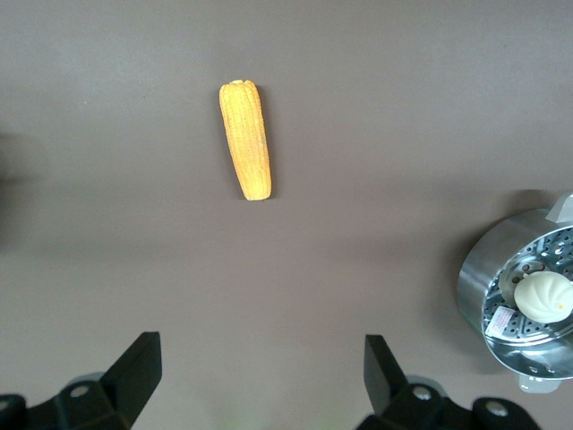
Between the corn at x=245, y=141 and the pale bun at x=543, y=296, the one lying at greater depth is the pale bun.
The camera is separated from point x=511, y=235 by 470 mm.
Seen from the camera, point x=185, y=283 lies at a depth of 545 mm.
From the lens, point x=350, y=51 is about 446 mm away.
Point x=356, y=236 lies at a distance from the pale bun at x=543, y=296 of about 286 mm.
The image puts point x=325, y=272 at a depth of 540 mm.
